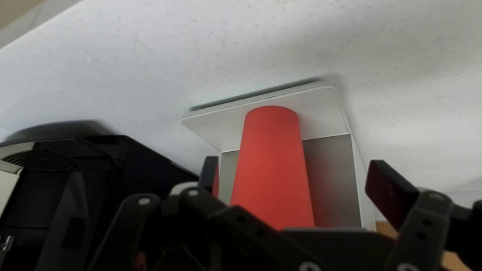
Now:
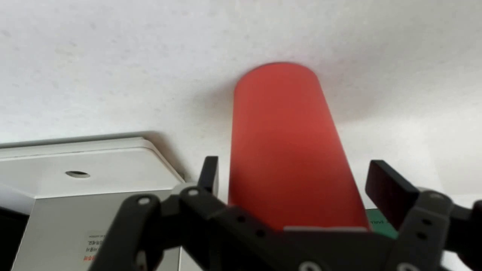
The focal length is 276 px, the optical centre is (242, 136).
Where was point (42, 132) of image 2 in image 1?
[240, 88]
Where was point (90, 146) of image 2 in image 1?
[281, 91]
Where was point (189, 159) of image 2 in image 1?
[356, 103]
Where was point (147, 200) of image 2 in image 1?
on the gripper
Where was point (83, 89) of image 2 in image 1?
[285, 36]
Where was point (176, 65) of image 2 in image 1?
out of view
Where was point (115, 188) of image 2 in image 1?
hidden
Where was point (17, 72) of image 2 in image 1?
[242, 29]
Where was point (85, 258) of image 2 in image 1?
hidden
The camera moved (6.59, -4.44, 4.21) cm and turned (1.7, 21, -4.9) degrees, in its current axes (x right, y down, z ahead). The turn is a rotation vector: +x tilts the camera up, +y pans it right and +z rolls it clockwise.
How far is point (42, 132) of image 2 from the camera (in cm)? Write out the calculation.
In image 1: (240, 88)
Lens distortion: small
Without the rotation = (240, 88) rotated by (-1.7, -21, 4.9) degrees = (138, 89)
Parallax in x = 138 - 42 = 96 px
Pixels from centre = 138 - 242 = -104 px
Depth = (focal length × move right - pixels from centre × move ahead) / parallax = (276 × 6.59 - (-104) × 4.21) / 96 = (1818.84 - (-437.84)) / 96 = 2256.68 / 96 = 23.5 cm
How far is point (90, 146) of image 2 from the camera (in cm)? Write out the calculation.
In image 1: (281, 91)
Lens distortion: small
Without the rotation = (281, 91) rotated by (-1.7, -21, 4.9) degrees = (182, 98)
Parallax in x = 182 - 90 = 92 px
Pixels from centre = 182 - 242 = -60 px
Depth = (focal length × move right - pixels from centre × move ahead) / parallax = (276 × 6.59 - (-60) × 4.21) / 92 = (1818.84 - (-252.6)) / 92 = 2071.44 / 92 = 22.5 cm
